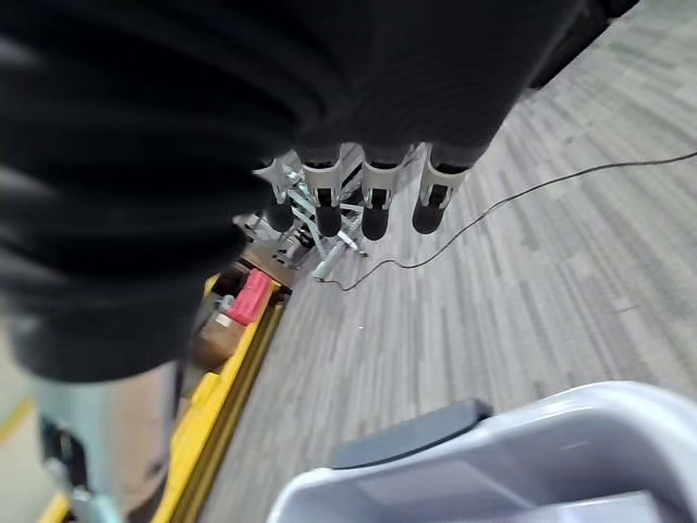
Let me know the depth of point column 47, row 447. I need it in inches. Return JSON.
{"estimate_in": 5.5}
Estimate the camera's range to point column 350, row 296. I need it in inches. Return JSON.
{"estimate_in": 62.5}
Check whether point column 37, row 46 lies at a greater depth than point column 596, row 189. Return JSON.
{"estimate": false}
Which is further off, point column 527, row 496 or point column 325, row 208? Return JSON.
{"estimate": "point column 527, row 496"}
